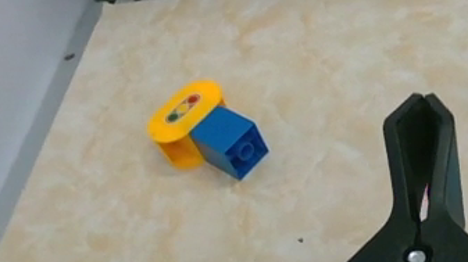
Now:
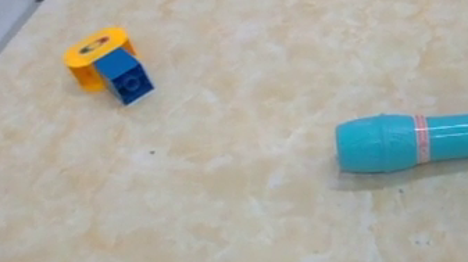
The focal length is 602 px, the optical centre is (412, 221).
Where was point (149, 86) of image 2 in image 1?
[263, 150]
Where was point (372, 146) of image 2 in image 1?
out of view
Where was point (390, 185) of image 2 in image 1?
out of view
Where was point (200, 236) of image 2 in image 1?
out of view
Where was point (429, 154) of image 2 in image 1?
out of view
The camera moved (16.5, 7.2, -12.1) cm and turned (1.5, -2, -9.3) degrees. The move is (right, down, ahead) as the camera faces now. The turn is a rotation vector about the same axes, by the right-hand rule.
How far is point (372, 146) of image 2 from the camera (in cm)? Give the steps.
In image 1: out of view, so can't triangulate
Estimated depth: about 45.6 cm
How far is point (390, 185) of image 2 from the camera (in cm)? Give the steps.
In image 1: out of view, so can't triangulate
Estimated depth: about 48.0 cm
